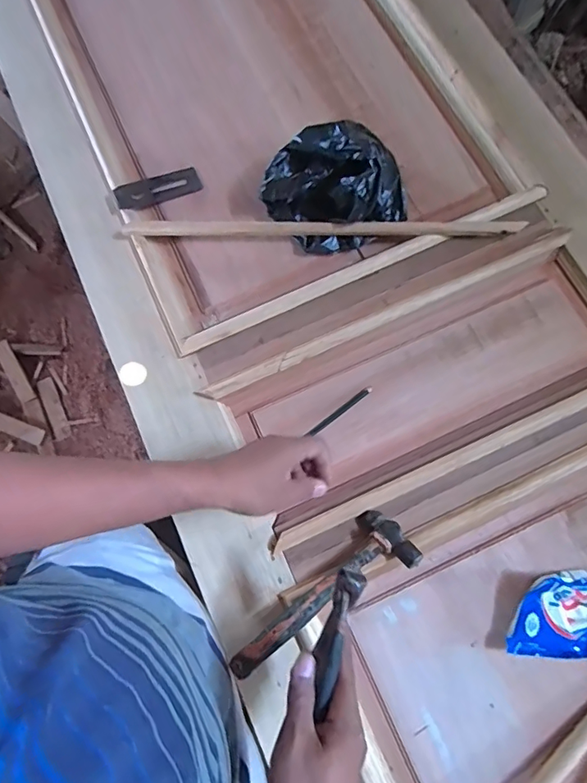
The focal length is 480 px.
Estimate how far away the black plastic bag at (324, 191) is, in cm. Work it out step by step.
Edge pixels: (260, 193), (404, 194)
True size ≈ 20.3 cm
Size in the image = √((404 - 260)² + (194 - 193)²) = 144 px
Distance = focal length · true size / size in the image = 480 · 20.3 / 144 = 67.7 cm
